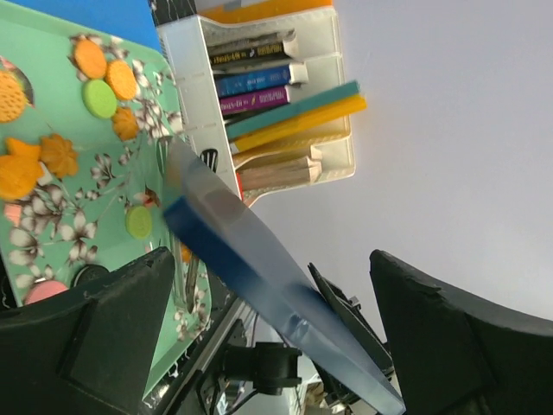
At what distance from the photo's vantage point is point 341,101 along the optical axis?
1.695ft

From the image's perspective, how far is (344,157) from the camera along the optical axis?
0.761m

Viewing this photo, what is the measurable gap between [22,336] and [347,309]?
11.79 inches

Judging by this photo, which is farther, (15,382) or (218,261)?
(218,261)

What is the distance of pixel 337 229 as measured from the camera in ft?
2.731

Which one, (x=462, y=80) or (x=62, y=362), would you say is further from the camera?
(x=462, y=80)

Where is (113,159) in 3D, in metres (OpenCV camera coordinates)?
(-0.204, -0.064, 0.416)

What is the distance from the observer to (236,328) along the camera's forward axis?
0.715 metres

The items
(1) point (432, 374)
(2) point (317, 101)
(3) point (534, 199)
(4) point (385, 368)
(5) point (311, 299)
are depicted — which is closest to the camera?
(1) point (432, 374)

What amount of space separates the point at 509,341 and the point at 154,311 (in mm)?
109

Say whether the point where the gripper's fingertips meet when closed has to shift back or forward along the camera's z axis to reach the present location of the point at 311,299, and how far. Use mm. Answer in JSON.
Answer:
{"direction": "forward", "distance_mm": 106}

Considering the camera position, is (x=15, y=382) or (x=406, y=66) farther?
(x=406, y=66)

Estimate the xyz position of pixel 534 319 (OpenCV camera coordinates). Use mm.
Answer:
(59, 25, 77)

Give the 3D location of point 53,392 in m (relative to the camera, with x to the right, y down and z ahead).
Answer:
(-0.047, 0.038, 0.070)

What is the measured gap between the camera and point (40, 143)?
1.065 ft

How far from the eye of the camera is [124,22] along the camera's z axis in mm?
460

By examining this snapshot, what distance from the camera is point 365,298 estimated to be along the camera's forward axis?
2.857ft

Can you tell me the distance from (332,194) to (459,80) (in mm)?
350

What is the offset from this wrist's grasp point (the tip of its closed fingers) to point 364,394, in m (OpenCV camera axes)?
(0.054, 0.091, 0.052)

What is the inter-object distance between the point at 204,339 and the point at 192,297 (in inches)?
4.56

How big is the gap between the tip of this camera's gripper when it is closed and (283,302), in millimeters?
28

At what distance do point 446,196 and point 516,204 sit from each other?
0.139 meters

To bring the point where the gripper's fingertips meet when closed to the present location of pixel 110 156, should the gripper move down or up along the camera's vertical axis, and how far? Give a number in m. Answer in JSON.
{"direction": "up", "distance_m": 0.085}

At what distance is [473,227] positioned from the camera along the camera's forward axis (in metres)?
0.747

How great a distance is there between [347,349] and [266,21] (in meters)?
0.617

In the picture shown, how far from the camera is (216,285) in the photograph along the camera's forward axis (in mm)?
668

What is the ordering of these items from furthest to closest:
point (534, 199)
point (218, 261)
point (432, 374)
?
point (534, 199), point (218, 261), point (432, 374)
